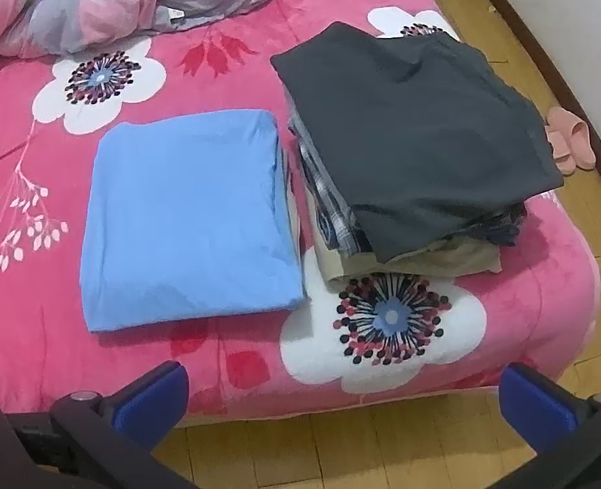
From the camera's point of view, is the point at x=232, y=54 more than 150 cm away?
no
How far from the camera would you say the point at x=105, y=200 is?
55.6 cm
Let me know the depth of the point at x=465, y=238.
56.8 cm
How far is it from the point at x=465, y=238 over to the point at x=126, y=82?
59.7 cm
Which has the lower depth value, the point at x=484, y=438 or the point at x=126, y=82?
the point at x=126, y=82
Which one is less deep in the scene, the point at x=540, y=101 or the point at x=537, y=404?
the point at x=537, y=404
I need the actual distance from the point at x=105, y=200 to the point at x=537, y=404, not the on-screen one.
54.9 cm
